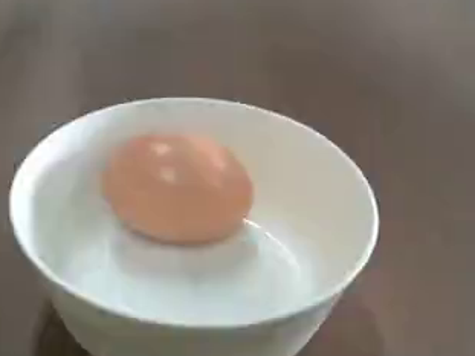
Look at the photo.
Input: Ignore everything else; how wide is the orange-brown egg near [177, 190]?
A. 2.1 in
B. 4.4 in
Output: A
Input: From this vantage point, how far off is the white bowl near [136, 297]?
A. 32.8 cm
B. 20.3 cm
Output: B
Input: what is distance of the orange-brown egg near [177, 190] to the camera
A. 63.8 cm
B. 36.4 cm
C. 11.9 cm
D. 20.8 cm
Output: D
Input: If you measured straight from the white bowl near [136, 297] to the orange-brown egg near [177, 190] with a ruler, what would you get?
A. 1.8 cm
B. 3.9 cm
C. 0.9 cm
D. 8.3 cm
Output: B
